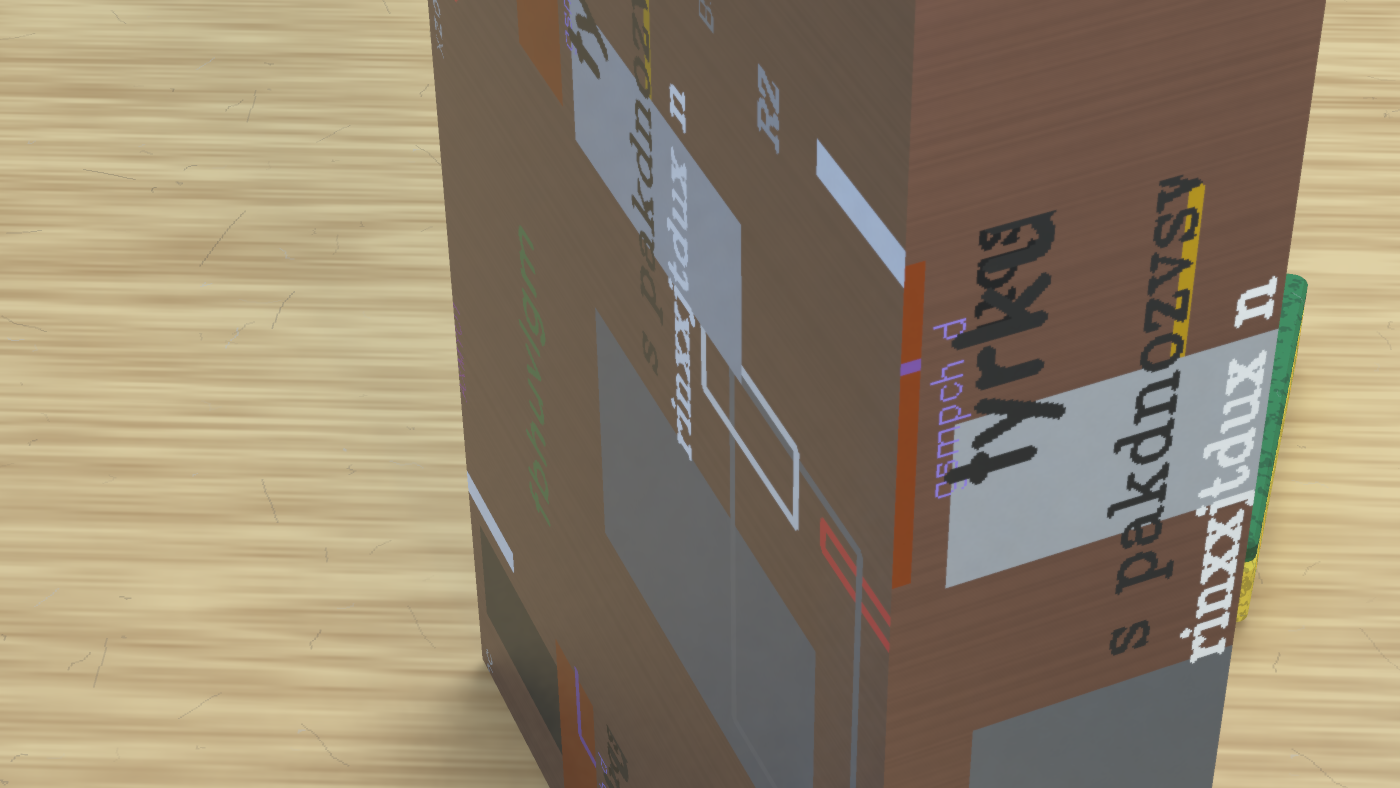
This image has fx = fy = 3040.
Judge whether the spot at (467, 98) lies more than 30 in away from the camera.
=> no
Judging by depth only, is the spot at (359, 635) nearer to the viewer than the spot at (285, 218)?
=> yes
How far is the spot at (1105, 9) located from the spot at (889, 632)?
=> Estimated: 3.8 in.
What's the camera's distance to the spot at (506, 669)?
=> Roughly 25.2 in.
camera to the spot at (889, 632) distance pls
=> About 16.0 in.
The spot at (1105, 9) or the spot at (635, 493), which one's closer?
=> It's the spot at (1105, 9).
